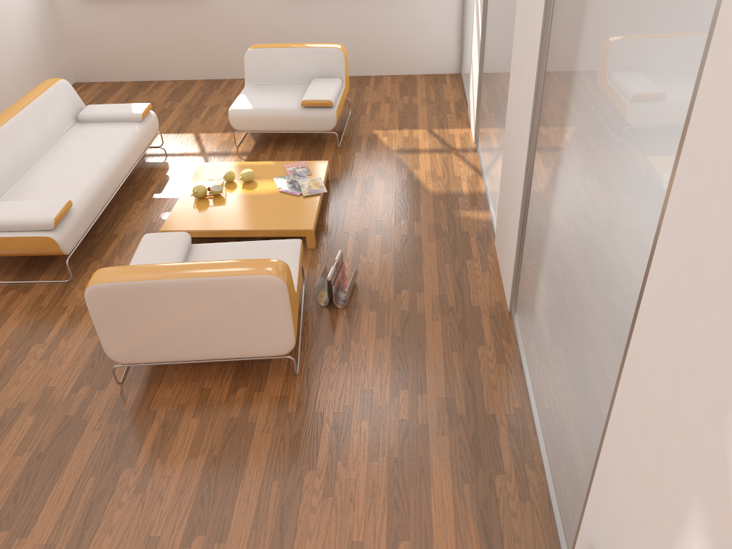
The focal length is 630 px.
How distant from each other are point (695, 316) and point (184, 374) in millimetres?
2568

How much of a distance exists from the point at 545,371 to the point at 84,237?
325 centimetres

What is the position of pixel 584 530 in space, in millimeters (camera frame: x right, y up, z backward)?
(694, -814, -2014)

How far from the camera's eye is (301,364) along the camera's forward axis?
3254mm

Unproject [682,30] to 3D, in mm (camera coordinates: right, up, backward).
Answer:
(664, 513, -1332)

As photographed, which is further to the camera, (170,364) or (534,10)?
(170,364)

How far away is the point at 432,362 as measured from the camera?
323 centimetres

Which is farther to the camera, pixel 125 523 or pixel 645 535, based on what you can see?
pixel 125 523

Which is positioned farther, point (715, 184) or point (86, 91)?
point (86, 91)

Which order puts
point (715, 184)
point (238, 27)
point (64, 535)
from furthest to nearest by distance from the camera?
1. point (238, 27)
2. point (64, 535)
3. point (715, 184)

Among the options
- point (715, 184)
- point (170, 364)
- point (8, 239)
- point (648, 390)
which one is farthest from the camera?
point (8, 239)

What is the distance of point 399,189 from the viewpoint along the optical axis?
4743 millimetres

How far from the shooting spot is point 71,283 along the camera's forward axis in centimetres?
392

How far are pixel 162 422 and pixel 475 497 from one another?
4.82ft

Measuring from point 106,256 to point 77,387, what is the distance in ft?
3.97

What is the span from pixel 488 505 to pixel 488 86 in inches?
120

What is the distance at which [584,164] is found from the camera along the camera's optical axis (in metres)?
2.07

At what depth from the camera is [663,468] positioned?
4.56 feet

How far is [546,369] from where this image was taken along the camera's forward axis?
2.65 meters

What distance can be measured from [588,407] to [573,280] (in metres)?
0.44

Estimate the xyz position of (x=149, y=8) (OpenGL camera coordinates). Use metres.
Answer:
(-2.25, 2.76, -6.58)

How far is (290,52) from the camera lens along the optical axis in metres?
5.57

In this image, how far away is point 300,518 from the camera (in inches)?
99.7
